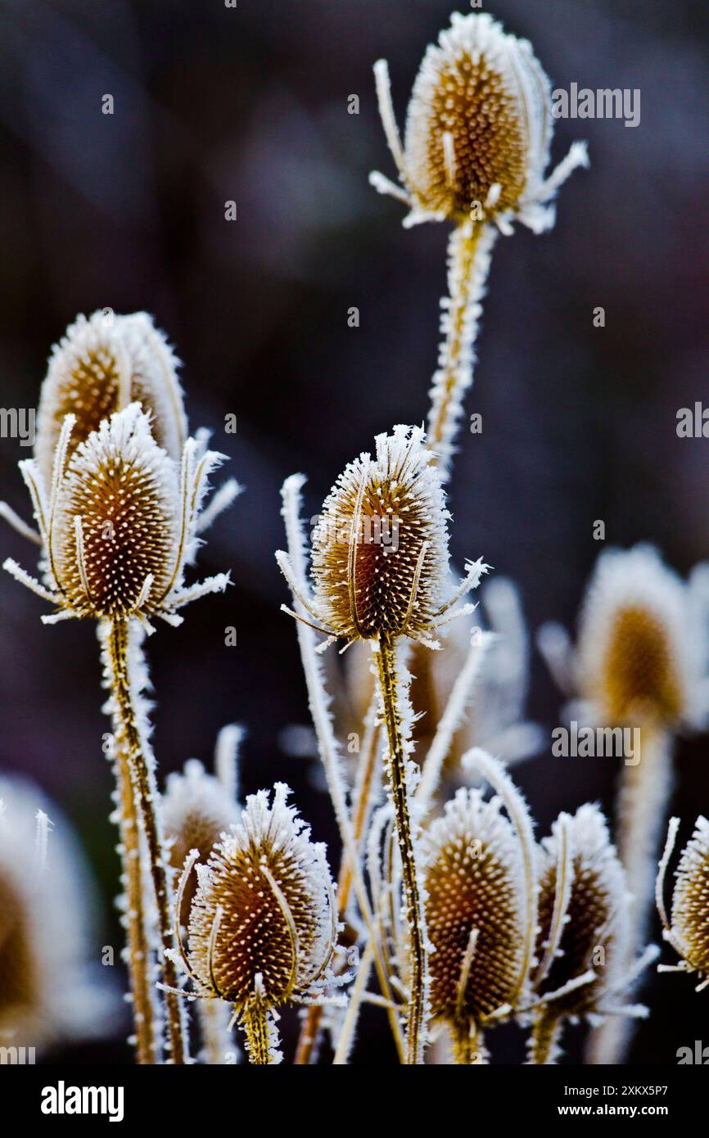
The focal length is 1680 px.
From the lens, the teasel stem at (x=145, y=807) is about 0.505 meters away.
